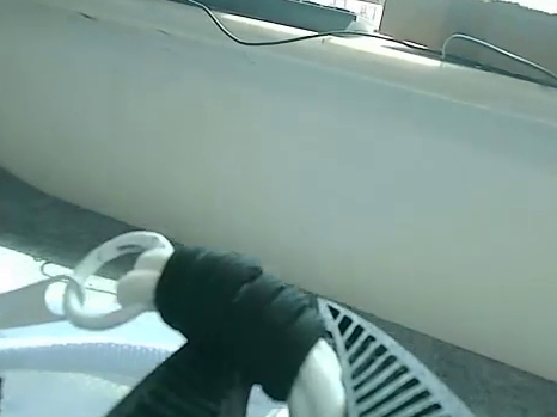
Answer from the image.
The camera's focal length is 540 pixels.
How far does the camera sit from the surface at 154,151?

62.3 cm

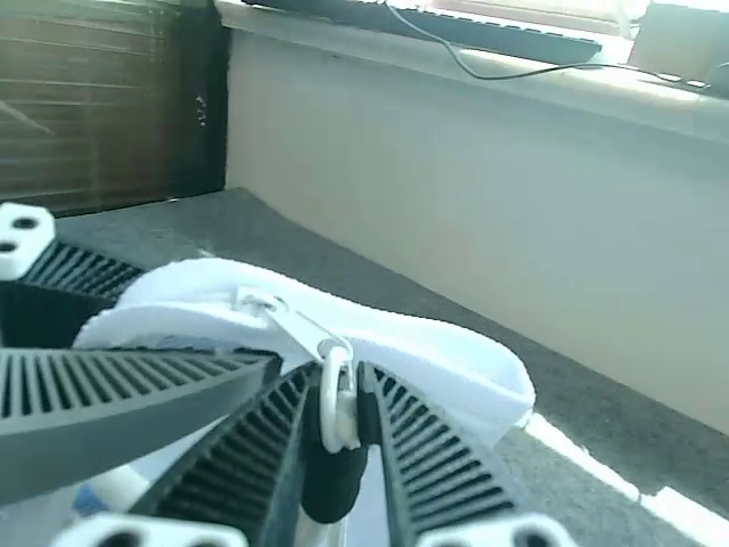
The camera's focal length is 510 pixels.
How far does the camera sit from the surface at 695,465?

41.6 cm

